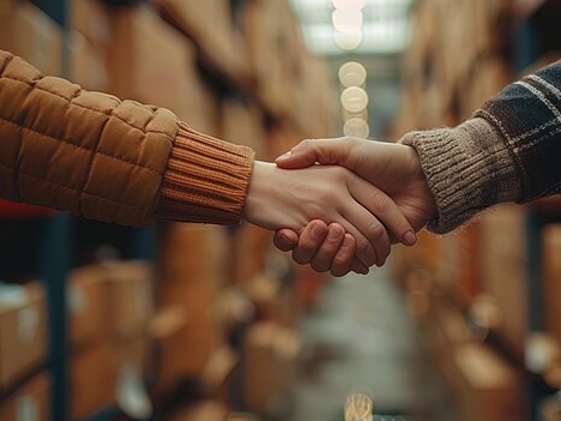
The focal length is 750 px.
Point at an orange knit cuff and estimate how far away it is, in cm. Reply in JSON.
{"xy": [205, 179], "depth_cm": 73.5}
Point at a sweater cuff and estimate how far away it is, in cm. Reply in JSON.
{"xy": [465, 170], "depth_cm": 75.0}
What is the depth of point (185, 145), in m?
0.729
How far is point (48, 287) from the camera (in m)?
0.846
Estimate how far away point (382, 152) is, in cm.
80.5
